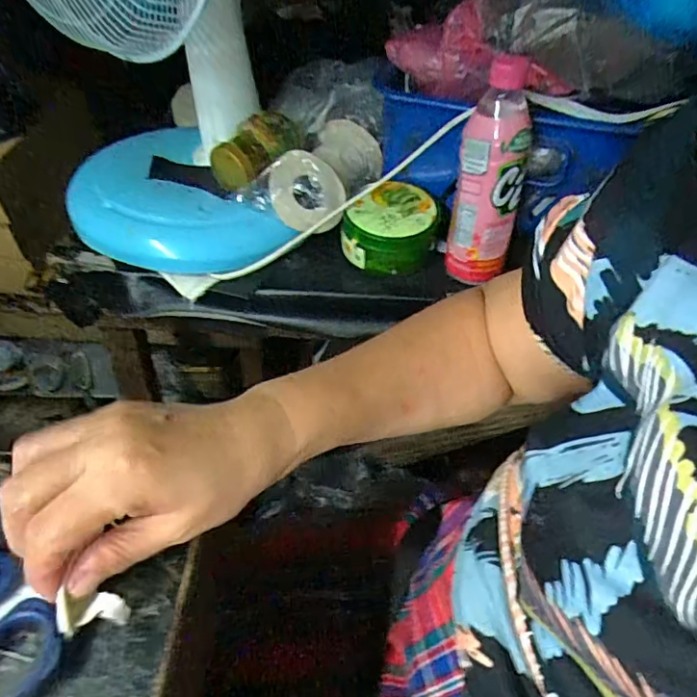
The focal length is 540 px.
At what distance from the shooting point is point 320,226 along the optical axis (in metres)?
0.550

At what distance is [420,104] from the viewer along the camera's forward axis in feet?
1.760

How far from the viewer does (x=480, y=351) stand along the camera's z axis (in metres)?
0.353

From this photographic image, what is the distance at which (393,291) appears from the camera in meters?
0.585

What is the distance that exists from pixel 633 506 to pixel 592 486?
0.018 metres

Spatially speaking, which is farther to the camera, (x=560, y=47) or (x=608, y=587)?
(x=560, y=47)

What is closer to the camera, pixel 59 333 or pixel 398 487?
pixel 398 487

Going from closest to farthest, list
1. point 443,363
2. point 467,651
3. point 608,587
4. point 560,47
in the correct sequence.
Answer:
point 608,587, point 467,651, point 443,363, point 560,47

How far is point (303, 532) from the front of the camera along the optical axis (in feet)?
1.585

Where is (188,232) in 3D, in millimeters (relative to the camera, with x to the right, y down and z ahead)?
(-167, -121, 560)

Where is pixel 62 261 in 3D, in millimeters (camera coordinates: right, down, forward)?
(-308, -94, 578)

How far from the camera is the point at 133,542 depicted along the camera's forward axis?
24.4cm

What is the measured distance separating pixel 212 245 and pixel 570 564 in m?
0.456

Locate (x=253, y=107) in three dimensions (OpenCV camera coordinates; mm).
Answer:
(-124, -314, 700)

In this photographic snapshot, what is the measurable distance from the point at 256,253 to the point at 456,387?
0.300 m

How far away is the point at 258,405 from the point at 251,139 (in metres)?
0.382

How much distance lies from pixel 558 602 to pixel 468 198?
1.235 ft

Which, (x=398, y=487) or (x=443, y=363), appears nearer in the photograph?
(x=443, y=363)

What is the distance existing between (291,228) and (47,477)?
40.2cm

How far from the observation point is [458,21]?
1.717ft

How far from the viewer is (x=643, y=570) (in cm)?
19.5

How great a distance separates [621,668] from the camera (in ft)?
0.652

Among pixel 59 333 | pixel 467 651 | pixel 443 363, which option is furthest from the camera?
pixel 59 333
